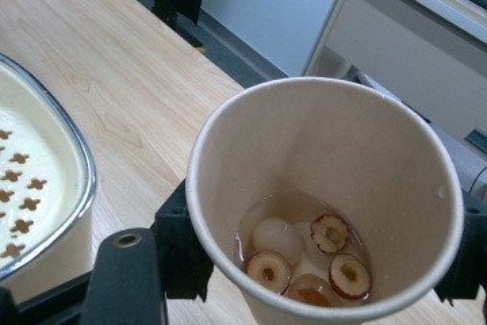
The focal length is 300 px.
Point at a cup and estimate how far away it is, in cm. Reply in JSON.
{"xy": [311, 136], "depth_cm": 11.7}
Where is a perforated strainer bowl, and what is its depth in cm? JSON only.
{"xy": [46, 161], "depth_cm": 14.6}
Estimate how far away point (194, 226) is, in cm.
6.5
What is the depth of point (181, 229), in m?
0.069
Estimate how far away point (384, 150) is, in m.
0.099
